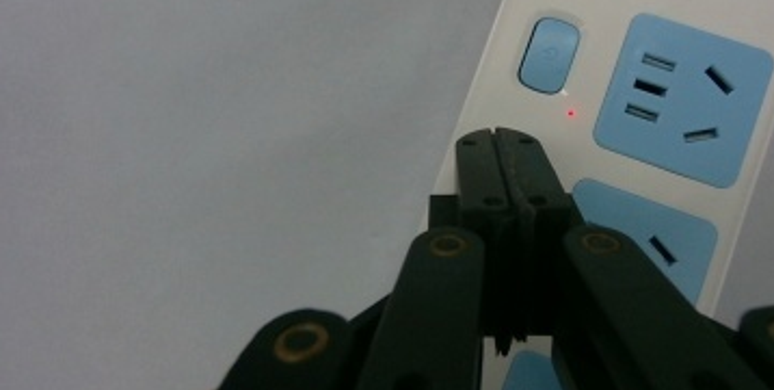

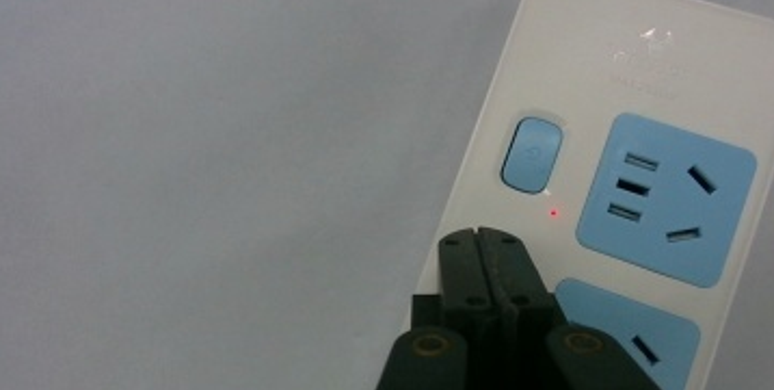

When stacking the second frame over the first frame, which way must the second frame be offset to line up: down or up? up
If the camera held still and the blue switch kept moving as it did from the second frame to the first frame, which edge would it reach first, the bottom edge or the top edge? the top edge
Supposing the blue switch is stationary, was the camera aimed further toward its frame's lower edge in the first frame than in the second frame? yes
